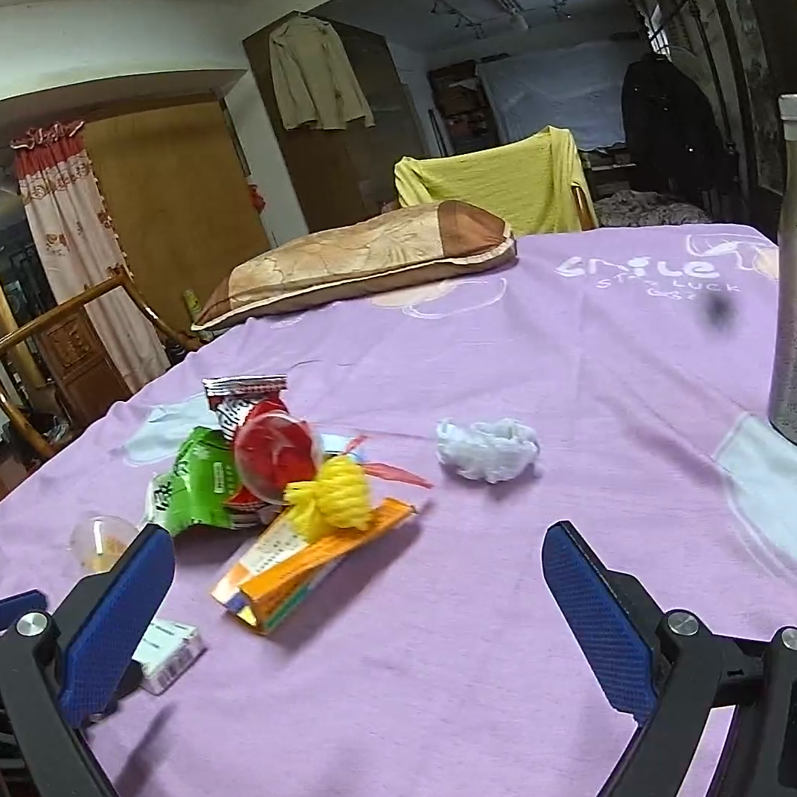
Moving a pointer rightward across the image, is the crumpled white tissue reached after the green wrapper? Yes.
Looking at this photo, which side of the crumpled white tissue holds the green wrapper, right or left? Left.
